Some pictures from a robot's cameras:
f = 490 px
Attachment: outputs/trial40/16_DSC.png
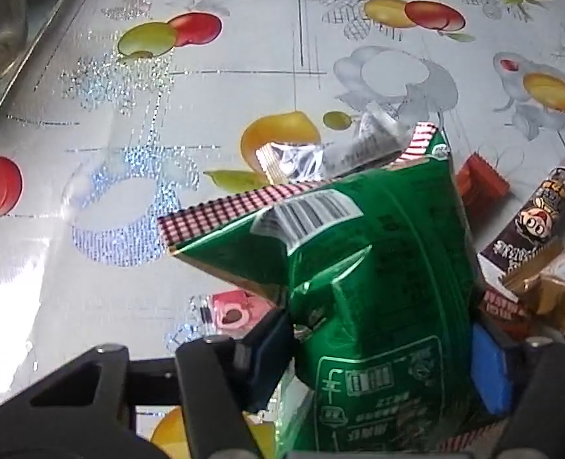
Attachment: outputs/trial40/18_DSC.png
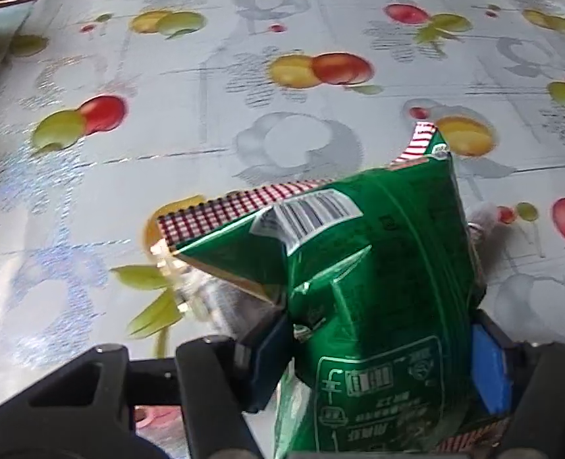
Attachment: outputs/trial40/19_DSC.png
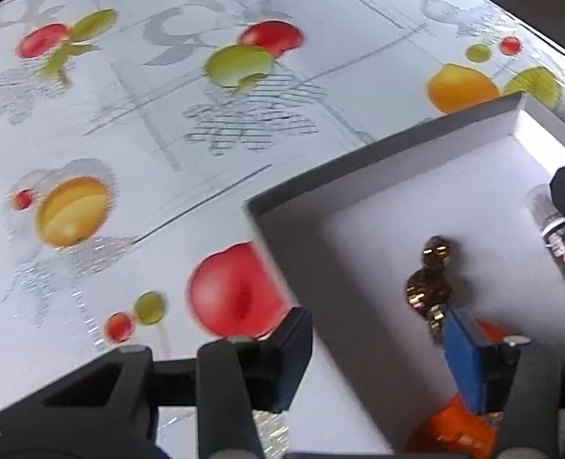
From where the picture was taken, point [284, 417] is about 8 in away.
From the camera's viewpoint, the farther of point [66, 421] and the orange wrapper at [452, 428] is the orange wrapper at [452, 428].
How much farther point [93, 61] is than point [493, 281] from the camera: 5 in.
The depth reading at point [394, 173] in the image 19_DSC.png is 11 in.
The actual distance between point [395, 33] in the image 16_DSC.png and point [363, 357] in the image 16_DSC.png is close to 14 in.
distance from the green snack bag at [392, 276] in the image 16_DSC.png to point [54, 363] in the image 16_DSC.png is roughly 7 in
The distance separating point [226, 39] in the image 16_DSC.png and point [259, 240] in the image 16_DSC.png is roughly 12 in.
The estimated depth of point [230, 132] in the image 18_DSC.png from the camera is 15 in.
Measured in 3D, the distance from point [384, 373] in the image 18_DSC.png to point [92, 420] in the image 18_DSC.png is 3 in.
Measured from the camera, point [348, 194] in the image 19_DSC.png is 10 in away.
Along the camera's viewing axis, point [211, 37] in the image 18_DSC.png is 19 in out.
